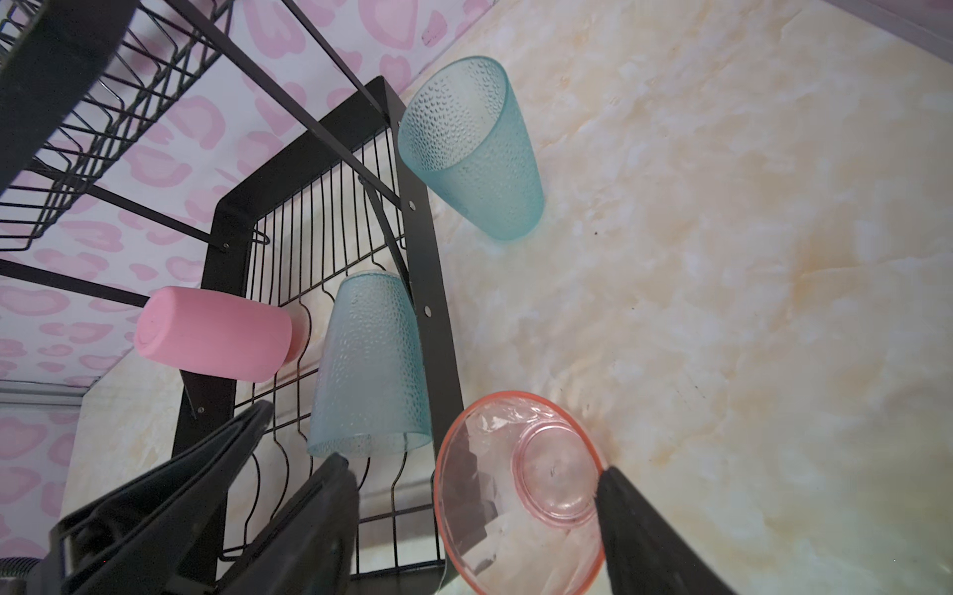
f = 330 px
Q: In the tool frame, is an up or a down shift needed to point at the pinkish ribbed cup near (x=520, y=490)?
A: Down
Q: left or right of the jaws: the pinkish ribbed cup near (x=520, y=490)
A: Right
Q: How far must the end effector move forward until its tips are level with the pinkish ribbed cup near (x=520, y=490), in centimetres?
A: 8.9 cm
